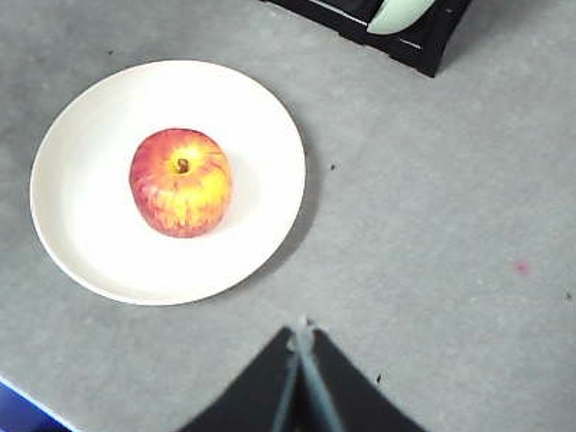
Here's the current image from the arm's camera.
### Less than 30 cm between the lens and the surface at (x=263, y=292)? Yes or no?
no

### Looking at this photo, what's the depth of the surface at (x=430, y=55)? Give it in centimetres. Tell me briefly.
The depth of the surface at (x=430, y=55) is 51.3 cm.

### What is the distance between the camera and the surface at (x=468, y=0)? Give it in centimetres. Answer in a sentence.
The z-distance from the camera to the surface at (x=468, y=0) is 55.1 cm.

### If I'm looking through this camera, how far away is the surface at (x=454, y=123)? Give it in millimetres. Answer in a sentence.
The surface at (x=454, y=123) lies at roughly 515 mm from the camera.

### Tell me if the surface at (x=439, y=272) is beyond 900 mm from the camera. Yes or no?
no

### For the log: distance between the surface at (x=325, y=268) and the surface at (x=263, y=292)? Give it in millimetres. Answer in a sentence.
The vector from the surface at (x=325, y=268) to the surface at (x=263, y=292) has a length of 48 mm.

